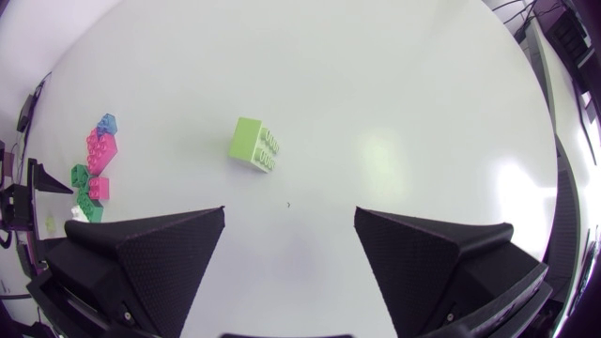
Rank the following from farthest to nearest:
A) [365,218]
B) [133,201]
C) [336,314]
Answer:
1. [133,201]
2. [336,314]
3. [365,218]

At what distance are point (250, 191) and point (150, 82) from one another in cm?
22.2

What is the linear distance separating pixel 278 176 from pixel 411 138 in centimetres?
14.4

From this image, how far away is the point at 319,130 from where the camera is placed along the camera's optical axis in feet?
0.689

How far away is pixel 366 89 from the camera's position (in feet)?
0.702

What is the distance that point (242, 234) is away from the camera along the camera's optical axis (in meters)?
0.198

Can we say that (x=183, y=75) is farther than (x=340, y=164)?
Yes

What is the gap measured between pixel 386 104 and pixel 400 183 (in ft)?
0.277

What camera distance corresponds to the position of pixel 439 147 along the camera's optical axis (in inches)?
7.66

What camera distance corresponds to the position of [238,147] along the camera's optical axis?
0.148 m

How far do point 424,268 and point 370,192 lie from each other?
0.465 feet

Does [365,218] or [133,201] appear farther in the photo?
[133,201]

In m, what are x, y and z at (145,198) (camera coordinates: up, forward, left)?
(-0.050, 0.215, 0.181)

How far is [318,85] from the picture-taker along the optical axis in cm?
21.9

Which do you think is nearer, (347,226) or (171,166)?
(347,226)

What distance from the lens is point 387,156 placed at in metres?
0.199

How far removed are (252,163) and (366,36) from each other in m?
0.214

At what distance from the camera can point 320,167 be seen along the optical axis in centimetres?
20.3

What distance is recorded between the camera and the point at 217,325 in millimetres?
179

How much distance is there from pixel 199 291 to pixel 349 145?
22.8cm

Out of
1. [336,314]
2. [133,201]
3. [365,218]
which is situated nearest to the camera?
[365,218]

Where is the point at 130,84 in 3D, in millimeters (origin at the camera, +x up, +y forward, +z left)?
(118, 254, 257)

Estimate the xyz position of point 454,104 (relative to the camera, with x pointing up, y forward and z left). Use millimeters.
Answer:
(65, 201, -198)
